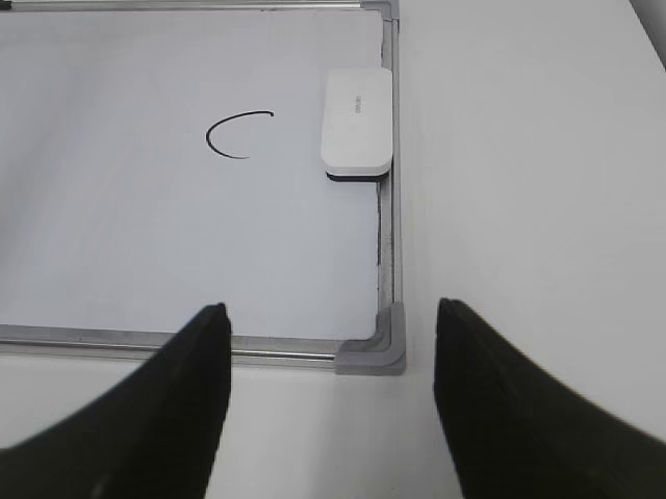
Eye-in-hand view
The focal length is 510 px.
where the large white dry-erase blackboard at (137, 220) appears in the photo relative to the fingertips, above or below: Above
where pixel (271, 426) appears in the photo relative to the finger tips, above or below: Below
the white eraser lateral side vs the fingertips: Right
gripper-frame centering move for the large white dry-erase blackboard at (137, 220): 15 cm left / 9 cm down
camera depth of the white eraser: 44 cm
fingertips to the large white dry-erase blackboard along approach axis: 29 cm
